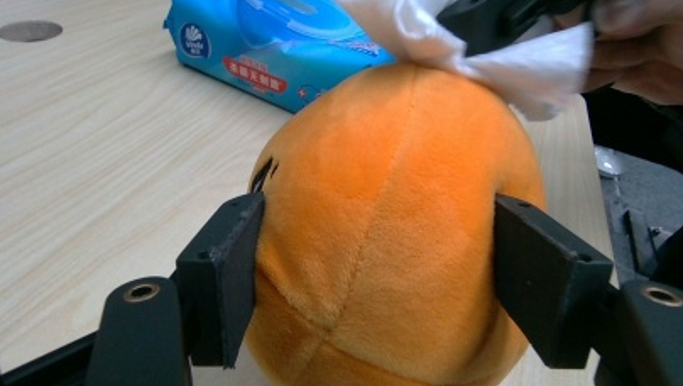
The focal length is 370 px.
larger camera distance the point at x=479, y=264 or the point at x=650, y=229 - The point at x=650, y=229.
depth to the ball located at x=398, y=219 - 8 centimetres.
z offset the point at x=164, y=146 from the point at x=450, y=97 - 16 centimetres.
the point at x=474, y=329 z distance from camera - 8 centimetres.
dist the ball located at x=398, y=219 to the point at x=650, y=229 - 155 centimetres.
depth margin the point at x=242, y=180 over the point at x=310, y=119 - 14 centimetres.
